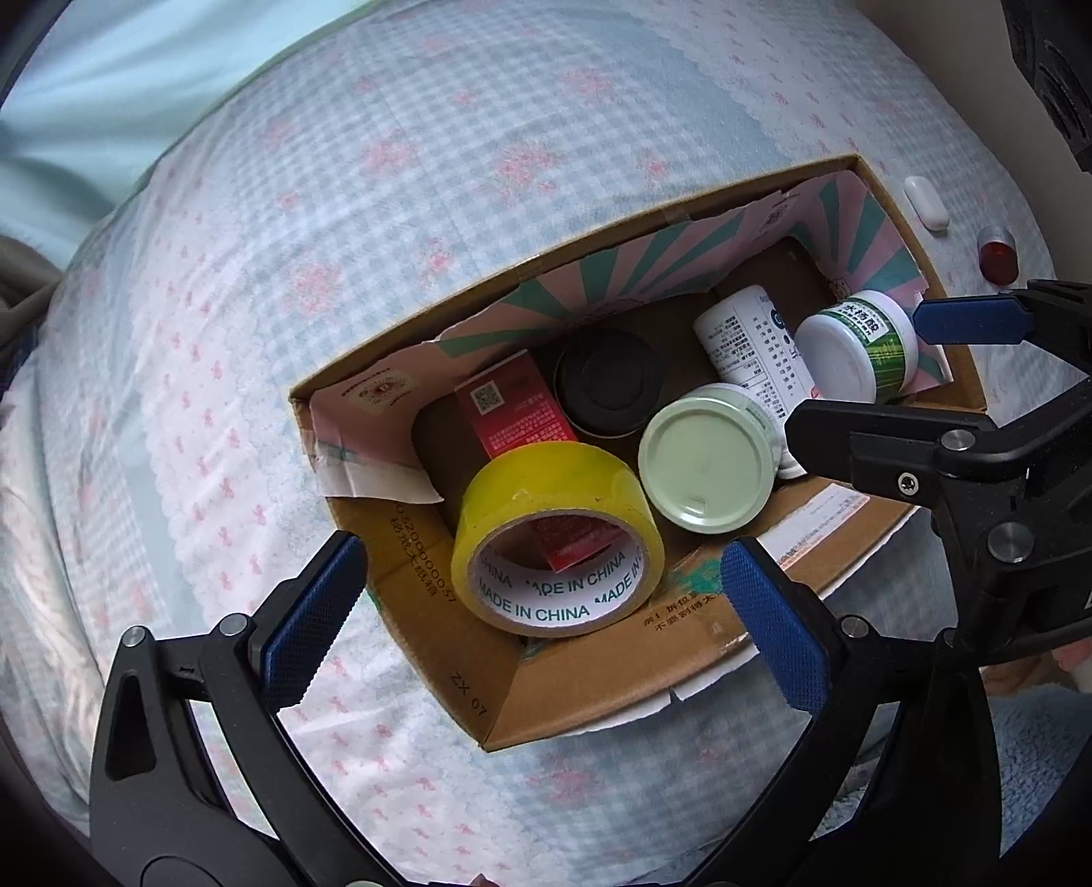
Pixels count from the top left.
To grasp the yellow tape roll, the gripper must open about 0.09 m.
The distance from the camera to the cardboard box near [510, 691] is 0.17 m.
